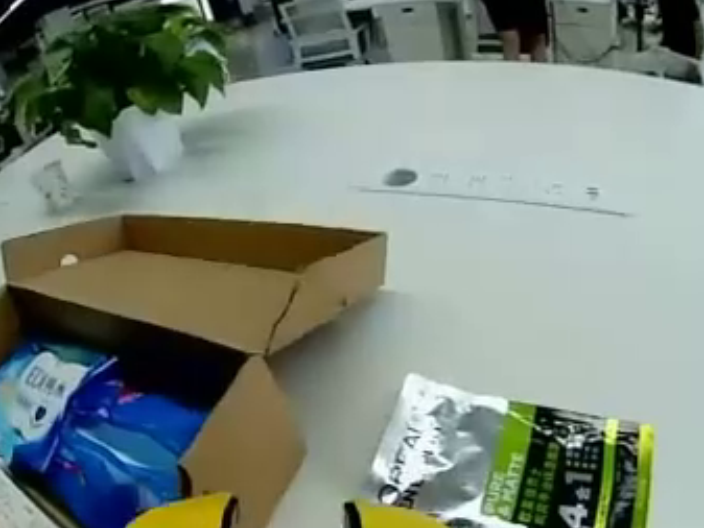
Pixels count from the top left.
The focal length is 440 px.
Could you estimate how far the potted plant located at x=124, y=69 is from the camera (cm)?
54.5 centimeters
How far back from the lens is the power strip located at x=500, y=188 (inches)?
17.4 inches
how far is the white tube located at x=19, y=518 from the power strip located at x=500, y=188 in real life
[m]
0.483 meters
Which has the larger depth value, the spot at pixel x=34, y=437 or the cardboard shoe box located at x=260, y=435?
The spot at pixel x=34, y=437
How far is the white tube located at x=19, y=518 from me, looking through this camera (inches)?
5.9 inches
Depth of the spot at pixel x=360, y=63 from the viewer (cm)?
300.7 centimeters
